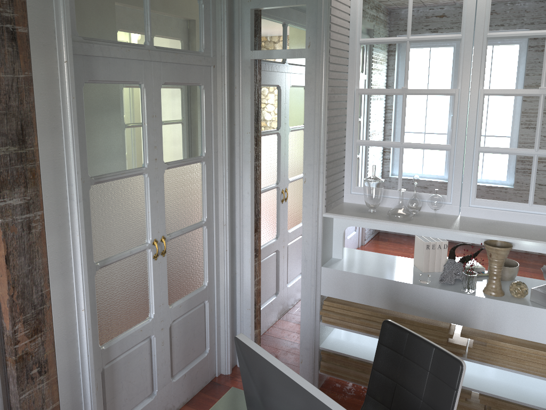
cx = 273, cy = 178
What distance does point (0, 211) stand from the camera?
1.74 metres

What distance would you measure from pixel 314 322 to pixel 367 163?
108 centimetres

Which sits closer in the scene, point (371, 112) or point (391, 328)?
point (391, 328)

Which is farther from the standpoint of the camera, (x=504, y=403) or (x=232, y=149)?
(x=232, y=149)

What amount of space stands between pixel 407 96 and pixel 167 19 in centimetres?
148

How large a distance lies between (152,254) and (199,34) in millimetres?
1299

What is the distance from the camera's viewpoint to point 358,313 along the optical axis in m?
2.90

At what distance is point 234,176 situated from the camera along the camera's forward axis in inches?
124

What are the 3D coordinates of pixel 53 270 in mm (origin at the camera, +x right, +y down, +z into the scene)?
(-914, 383, 1963)

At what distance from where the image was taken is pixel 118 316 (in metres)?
2.40

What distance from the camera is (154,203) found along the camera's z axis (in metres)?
2.54

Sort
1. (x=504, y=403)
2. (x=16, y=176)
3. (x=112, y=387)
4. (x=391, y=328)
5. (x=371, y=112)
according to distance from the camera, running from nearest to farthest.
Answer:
(x=16, y=176), (x=391, y=328), (x=112, y=387), (x=504, y=403), (x=371, y=112)

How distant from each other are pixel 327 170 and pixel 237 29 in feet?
3.43

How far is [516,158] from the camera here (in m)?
2.67

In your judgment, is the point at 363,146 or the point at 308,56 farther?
the point at 363,146

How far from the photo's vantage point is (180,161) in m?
2.72

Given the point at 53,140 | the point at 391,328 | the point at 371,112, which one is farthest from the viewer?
the point at 371,112

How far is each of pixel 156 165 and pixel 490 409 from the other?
228 cm

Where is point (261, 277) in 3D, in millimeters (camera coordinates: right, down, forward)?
(-91, 787, 3745)

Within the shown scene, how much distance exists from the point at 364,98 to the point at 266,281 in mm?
1689

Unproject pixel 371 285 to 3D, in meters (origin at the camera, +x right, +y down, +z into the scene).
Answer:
(0.59, 0.64, 2.82)

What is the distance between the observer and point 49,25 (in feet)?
6.06

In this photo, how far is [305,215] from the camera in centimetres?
295
